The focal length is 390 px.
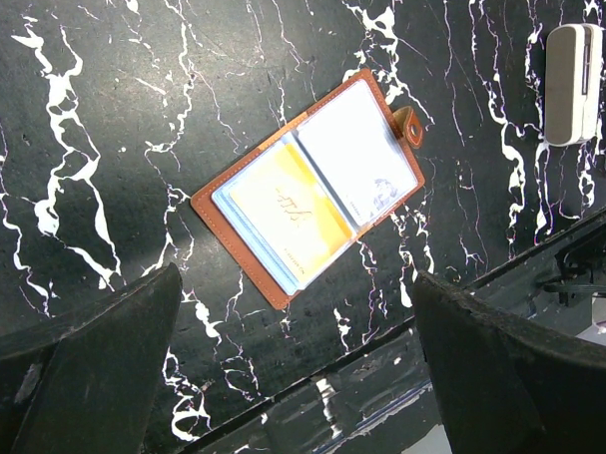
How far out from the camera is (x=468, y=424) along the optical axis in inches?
3.88

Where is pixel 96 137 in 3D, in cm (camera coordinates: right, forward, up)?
(-11.9, 22.3, 5.2)

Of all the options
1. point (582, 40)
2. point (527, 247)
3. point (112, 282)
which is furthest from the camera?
point (527, 247)

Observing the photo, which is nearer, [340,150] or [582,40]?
[340,150]

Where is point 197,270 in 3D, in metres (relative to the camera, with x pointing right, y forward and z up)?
(-0.071, 0.261, -0.029)

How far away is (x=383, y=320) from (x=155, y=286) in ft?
0.822

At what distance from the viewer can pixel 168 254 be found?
0.826 ft

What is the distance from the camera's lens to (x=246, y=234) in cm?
26.3

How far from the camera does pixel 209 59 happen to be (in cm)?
24.1

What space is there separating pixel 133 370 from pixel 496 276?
37.0 cm

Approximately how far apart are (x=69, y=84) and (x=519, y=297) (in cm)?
43.4

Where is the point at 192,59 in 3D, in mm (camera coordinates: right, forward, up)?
(-68, 237, 102)

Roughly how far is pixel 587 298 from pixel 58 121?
547 millimetres

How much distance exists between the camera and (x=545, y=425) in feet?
0.222

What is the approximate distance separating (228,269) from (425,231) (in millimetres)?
173

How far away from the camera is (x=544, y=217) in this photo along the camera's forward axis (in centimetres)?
40.1

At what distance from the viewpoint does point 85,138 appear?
0.725 ft

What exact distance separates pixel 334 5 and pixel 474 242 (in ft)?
0.782

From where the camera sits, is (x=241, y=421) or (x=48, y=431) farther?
(x=241, y=421)

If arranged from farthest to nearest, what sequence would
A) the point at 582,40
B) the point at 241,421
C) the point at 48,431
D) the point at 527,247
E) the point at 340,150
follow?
the point at 527,247, the point at 582,40, the point at 241,421, the point at 340,150, the point at 48,431

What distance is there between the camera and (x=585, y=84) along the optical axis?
348 mm

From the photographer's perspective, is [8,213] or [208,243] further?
[208,243]

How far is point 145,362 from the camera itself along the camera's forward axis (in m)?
0.115
